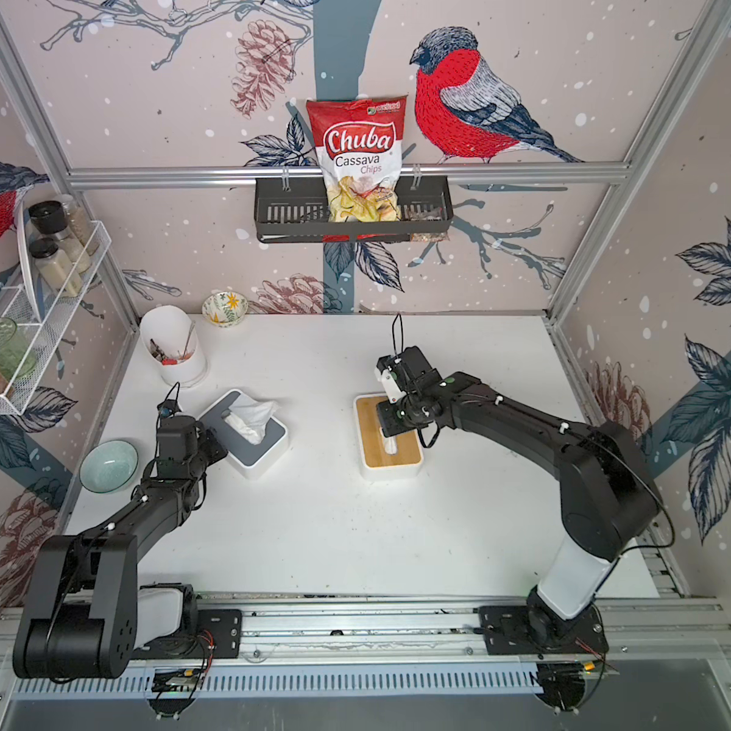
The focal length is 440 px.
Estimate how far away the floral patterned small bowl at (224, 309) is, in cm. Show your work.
Real size ~ 12.1 cm
Endpoints: (201, 309), (247, 309)
Size in pixels = 247 - 201 = 46 px
Depth = focal length * real size / size in pixels = 440 * 12.1 / 46 = 115.7 cm
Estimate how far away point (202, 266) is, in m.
1.161
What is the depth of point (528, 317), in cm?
123.2
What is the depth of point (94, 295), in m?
1.093
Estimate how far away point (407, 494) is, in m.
0.900
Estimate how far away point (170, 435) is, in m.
0.692
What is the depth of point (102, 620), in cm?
41.8
